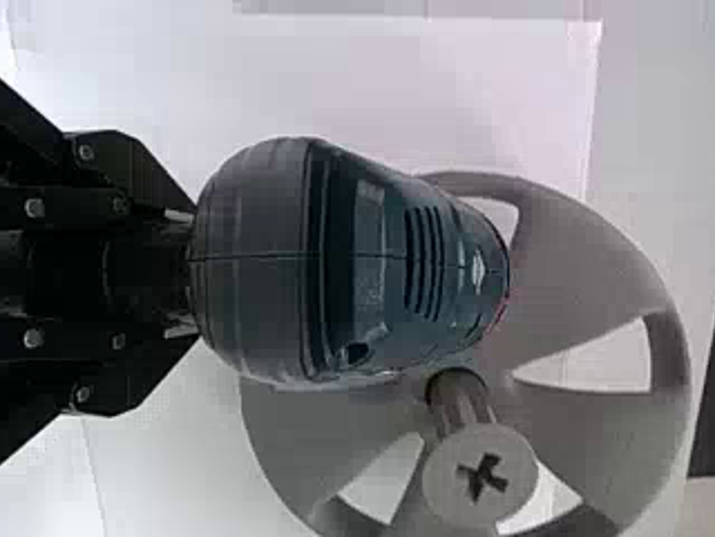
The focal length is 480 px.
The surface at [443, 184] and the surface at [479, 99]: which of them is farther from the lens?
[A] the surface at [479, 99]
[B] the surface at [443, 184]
[A] the surface at [479, 99]
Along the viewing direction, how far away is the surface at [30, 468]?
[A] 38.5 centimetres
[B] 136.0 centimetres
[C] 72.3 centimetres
[A] 38.5 centimetres
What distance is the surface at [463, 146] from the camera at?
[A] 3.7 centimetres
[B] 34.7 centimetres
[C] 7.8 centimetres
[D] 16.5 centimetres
[B] 34.7 centimetres
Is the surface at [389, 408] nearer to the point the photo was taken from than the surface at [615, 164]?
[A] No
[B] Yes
[B] Yes
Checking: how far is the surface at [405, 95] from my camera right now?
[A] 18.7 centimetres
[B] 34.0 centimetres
[B] 34.0 centimetres
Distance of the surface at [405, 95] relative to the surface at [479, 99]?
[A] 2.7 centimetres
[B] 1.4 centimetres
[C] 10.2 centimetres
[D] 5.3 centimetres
[D] 5.3 centimetres
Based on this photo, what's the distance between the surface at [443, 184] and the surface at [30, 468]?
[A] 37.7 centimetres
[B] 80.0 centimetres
[A] 37.7 centimetres
